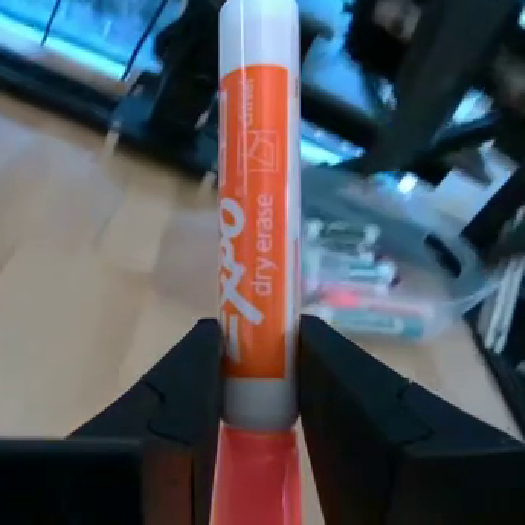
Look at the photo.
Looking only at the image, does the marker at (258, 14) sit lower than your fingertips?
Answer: No.
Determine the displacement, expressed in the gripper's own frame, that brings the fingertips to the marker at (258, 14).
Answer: 0.1 in to the right, 2.7 in up, 0.6 in forward.
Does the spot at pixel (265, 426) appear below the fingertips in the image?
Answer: Yes.
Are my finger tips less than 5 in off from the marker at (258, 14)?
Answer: Yes.
